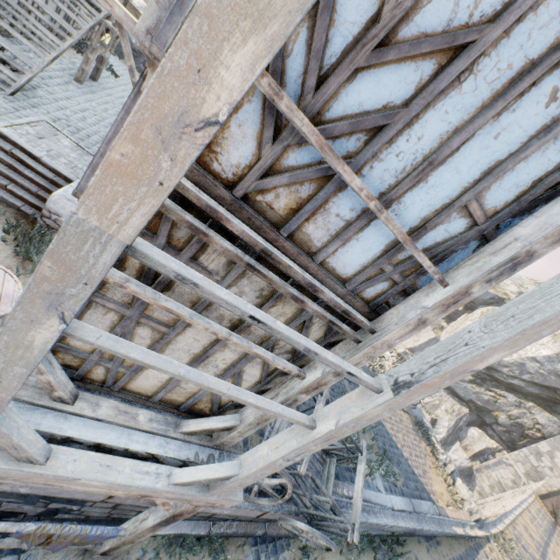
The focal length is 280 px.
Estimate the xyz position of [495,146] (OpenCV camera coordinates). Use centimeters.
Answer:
(172, -106, 223)

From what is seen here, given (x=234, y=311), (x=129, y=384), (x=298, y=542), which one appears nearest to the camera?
(x=234, y=311)

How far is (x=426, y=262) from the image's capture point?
2527mm

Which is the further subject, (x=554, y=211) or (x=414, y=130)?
(x=554, y=211)

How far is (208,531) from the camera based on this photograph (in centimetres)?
595

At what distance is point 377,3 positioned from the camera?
1.63 m

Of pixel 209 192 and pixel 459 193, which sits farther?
pixel 459 193

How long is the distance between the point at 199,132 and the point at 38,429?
3.56m

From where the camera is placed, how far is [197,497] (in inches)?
142

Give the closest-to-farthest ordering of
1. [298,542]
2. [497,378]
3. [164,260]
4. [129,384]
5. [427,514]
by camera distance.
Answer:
1. [164,260]
2. [129,384]
3. [298,542]
4. [427,514]
5. [497,378]

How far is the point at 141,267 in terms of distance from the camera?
2.54 m

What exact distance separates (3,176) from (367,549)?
12.7m

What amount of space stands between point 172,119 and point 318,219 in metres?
1.59

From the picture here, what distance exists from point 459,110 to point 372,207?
92 centimetres

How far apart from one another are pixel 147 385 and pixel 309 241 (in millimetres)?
2847

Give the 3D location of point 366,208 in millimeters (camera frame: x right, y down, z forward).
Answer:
(749, -620, 2434)

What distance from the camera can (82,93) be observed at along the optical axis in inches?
404

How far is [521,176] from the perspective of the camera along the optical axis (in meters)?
2.41

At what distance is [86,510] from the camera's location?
4812mm

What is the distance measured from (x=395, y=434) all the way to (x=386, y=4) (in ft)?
42.3

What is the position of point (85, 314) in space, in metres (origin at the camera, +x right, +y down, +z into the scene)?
(-1.95, 0.35, 2.80)

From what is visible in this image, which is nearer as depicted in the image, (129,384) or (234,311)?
(234,311)

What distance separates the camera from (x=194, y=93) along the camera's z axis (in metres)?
0.99
